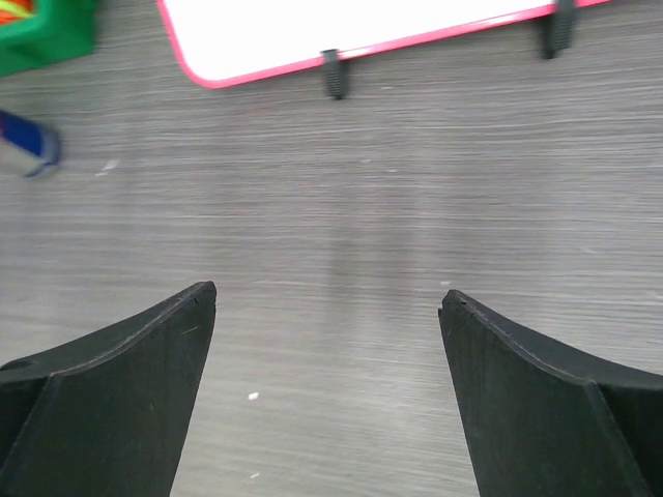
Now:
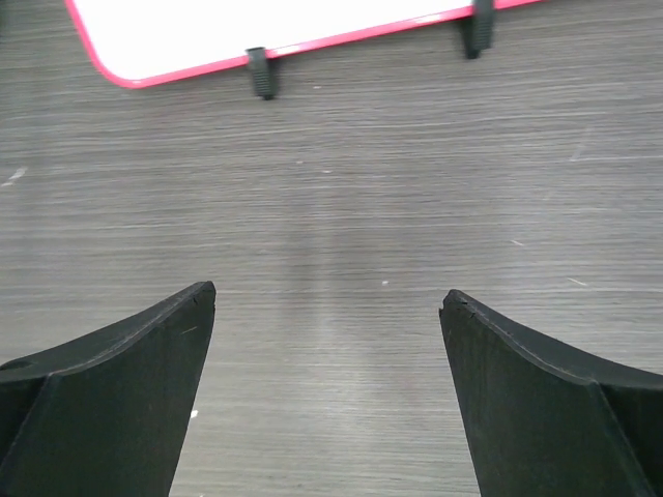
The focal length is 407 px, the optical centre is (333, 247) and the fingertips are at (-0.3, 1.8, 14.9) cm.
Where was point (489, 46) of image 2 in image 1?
[569, 45]
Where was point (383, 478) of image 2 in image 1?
[433, 478]
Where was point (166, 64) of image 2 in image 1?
[245, 66]
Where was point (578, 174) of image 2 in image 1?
[662, 181]
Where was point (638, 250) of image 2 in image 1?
out of view
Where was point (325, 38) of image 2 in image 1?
[396, 40]
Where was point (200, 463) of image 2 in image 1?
[256, 443]
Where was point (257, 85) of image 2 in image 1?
[329, 85]
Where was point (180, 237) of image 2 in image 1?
[249, 229]
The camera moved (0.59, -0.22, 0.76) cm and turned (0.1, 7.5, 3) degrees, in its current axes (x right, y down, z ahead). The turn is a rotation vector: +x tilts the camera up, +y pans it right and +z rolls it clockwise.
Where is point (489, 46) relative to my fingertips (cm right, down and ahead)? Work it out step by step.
In image 1: (569, 45)
Lens distortion: small
Without the rotation = (569, 45) rotated by (-0.1, -7.5, -3) degrees = (492, 48)
Shift in x = 492 − 489 = 3 px, too small to triangulate
Estimated depth ≈ 26.6 cm
Right of the camera ≈ 10.4 cm
Down from the camera ≈ -13.4 cm
From the fingertips = (right, down, depth) − fingertips = (10.4, -13.4, 26.6) − (-0.3, 1.8, 14.9) = (10.7, -15.2, 11.7) cm
Between the fingers? no
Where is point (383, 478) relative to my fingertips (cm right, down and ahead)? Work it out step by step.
In image 1: (433, 478)
Lens distortion: small
Without the rotation = (433, 478) rotated by (-0.1, -7.5, -3) degrees = (390, 469)
Shift in y = 469 − 478 = -9 px, too small to triangulate
Estimated depth ≈ 28.4 cm
Right of the camera ≈ 3.6 cm
Down from the camera ≈ 16.3 cm
From the fingertips = (right, down, depth) − fingertips = (3.6, 16.3, 28.4) − (-0.3, 1.8, 14.9) = (3.9, 14.5, 13.5) cm
Between the fingers? no
